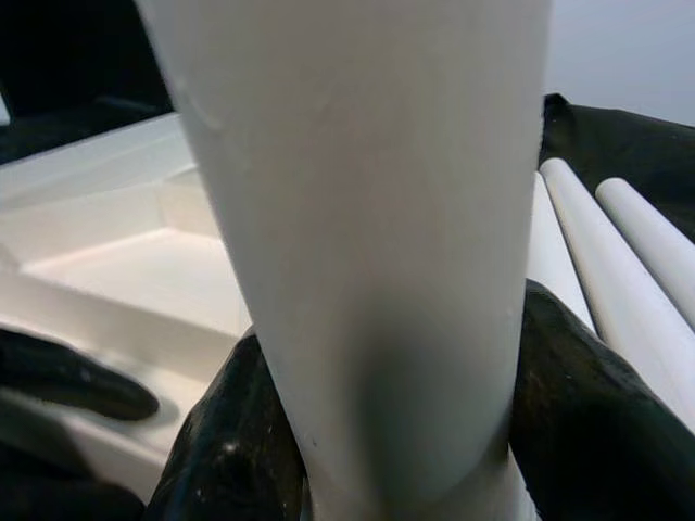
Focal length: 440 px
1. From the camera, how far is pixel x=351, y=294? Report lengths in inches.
2 in.
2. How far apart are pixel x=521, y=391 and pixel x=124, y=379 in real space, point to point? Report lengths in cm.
Roughly 16 cm in a straight line.
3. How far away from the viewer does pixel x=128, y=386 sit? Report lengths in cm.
Around 17 cm.
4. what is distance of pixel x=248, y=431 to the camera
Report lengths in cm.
I'd estimate 6 cm.
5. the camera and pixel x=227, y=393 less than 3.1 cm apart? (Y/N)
N
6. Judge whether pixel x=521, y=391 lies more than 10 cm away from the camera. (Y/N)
N
